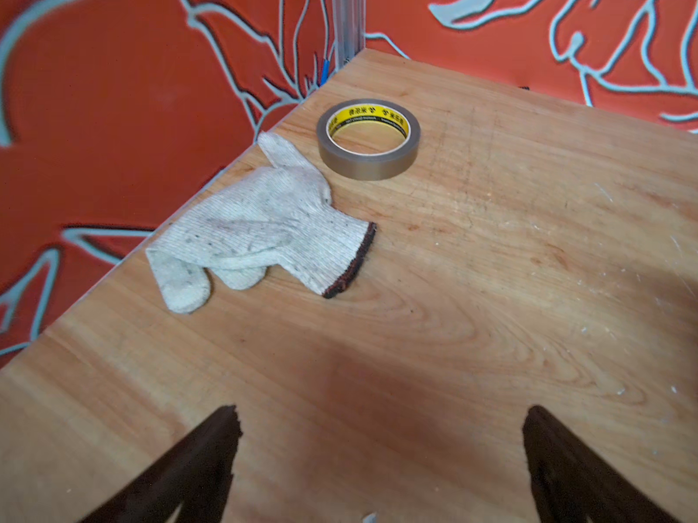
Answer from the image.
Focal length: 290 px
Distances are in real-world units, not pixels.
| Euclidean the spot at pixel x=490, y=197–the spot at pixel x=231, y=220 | 21.6 cm |
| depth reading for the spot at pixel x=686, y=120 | 30.8 cm |
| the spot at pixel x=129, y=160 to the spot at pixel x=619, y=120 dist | 50.7 cm |
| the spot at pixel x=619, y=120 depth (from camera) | 31.2 cm |
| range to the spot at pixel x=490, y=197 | 25.1 cm |
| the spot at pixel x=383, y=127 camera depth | 31.1 cm |
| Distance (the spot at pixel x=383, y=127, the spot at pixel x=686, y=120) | 36.6 cm |
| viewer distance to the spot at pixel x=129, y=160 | 25.8 cm |
